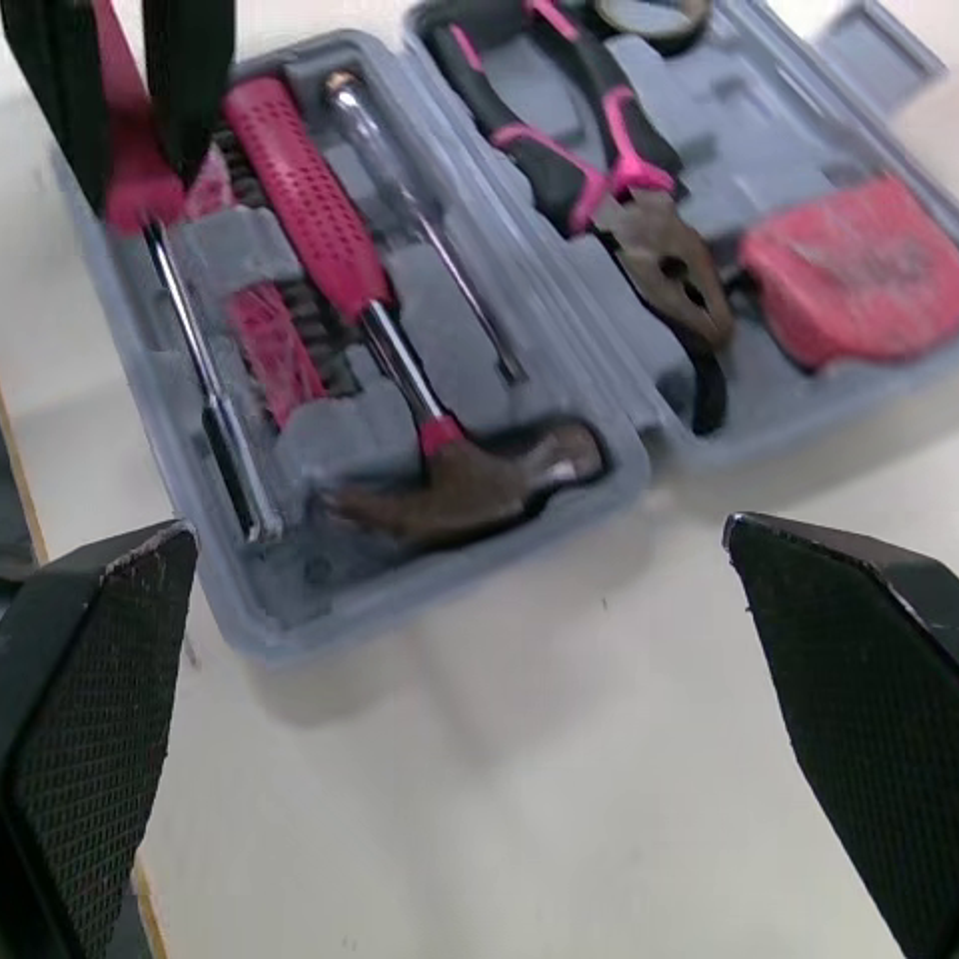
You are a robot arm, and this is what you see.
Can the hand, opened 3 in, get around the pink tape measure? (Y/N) Y
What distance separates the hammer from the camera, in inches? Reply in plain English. 8.1 in or so.
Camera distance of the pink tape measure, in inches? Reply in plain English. The depth is 8.7 in.
